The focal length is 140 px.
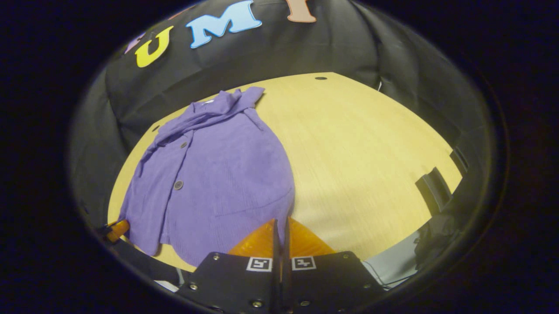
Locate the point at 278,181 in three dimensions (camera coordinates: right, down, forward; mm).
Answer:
(-2, 29, 169)

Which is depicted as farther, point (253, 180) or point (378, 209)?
point (253, 180)

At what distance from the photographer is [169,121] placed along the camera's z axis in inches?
15.54

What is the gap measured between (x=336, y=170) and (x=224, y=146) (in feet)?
0.627

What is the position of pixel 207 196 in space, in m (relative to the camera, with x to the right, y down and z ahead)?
(-0.100, 0.057, 0.169)

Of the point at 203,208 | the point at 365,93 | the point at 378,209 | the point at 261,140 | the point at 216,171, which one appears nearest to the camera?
the point at 378,209

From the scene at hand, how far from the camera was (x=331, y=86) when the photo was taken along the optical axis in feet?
1.299

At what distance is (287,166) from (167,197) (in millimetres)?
209

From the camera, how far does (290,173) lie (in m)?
0.174

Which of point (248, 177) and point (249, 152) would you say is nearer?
point (248, 177)

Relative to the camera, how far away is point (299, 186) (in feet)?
0.552

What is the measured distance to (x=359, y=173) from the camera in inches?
6.44

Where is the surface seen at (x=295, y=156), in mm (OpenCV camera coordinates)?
(23, -6, 202)

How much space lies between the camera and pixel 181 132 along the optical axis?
298 millimetres

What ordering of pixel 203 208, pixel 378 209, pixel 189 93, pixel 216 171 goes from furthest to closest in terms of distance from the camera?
1. pixel 189 93
2. pixel 216 171
3. pixel 203 208
4. pixel 378 209

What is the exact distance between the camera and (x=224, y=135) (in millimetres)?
262

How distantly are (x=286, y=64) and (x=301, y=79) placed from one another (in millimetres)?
144

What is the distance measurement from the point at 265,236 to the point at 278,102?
0.350 metres

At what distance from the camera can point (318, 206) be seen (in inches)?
5.72

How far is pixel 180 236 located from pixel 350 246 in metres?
0.212

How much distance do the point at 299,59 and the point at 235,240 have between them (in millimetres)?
772

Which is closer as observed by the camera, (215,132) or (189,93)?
(215,132)

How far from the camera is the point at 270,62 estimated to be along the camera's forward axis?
0.501m
